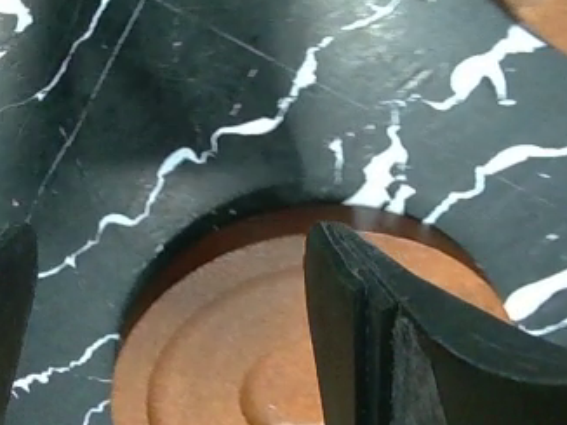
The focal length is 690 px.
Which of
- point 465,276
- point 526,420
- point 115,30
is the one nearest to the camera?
point 526,420

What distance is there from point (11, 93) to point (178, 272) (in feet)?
0.191

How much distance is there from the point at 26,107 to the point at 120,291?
0.055 meters

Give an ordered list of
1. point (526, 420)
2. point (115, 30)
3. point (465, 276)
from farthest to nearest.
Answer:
point (465, 276) → point (115, 30) → point (526, 420)

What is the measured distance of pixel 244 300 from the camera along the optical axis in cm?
17.0

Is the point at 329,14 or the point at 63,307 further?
the point at 63,307

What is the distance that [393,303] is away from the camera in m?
0.098

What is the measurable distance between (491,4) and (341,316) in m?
0.080

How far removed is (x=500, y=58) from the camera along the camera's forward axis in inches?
6.26

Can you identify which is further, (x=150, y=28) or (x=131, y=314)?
(x=131, y=314)

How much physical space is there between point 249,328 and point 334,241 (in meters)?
0.055

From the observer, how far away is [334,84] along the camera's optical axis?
0.156 meters

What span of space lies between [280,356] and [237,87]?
0.235 ft

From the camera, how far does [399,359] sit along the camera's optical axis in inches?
3.50

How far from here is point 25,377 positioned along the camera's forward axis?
18.6 cm

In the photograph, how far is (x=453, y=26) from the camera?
15.3 centimetres

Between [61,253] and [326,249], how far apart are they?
0.244 feet

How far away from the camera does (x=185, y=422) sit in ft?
0.620

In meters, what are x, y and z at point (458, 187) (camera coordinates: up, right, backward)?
(0.007, 0.043, -0.175)

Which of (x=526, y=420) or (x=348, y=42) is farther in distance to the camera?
(x=348, y=42)

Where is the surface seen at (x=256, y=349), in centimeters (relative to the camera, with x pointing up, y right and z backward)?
(-3.5, -0.7, -17.9)

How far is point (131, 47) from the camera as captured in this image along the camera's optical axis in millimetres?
145

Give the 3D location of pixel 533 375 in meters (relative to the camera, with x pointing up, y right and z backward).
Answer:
(-0.015, 0.023, -0.069)
